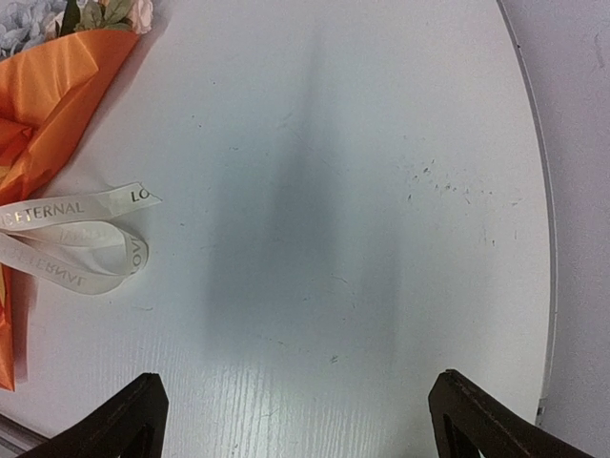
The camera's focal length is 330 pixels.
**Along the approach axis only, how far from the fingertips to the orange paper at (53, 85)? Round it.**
18 cm from the fingertips.

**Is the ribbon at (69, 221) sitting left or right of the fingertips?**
Pretty sure it's left.

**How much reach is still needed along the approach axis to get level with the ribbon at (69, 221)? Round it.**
About 15 cm.

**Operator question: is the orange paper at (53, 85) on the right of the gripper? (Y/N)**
N.

